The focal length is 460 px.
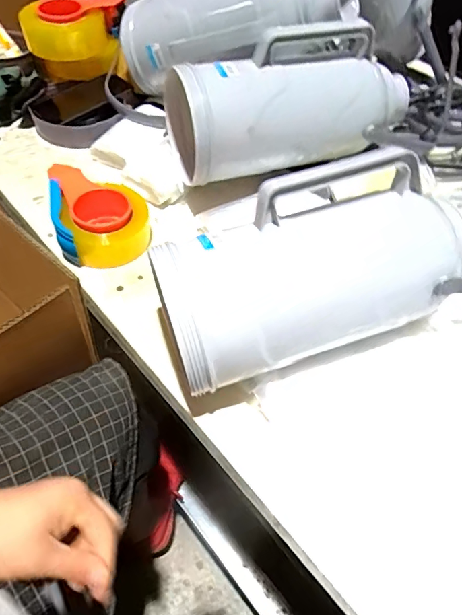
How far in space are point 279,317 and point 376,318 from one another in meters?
0.11

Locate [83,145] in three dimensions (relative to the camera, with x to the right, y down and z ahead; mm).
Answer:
(-256, -280, 788)

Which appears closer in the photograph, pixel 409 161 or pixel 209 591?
pixel 409 161

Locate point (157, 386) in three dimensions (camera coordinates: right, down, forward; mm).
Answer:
(-85, 91, 526)

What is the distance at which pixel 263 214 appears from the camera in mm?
432

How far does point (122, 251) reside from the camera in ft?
2.00

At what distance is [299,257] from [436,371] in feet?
0.69

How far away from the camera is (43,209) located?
2.269 ft

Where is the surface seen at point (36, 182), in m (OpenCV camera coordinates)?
(-0.301, -0.194, 0.706)

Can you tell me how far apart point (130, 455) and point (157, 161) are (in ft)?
1.43

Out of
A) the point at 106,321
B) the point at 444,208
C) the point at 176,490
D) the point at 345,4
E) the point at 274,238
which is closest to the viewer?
the point at 274,238

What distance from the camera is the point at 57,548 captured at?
1.078 feet

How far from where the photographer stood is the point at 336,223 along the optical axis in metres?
0.46

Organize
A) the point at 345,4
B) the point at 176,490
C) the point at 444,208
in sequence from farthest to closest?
the point at 176,490 > the point at 345,4 > the point at 444,208

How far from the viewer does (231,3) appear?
69.5 centimetres

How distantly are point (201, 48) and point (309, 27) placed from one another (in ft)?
0.53

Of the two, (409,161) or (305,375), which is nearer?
(409,161)

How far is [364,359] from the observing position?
515 millimetres

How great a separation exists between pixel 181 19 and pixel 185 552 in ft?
3.31

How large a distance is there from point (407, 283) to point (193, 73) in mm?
380

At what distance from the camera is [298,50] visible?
627 millimetres

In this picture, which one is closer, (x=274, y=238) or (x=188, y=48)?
(x=274, y=238)

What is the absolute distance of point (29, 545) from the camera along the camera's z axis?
1.047ft
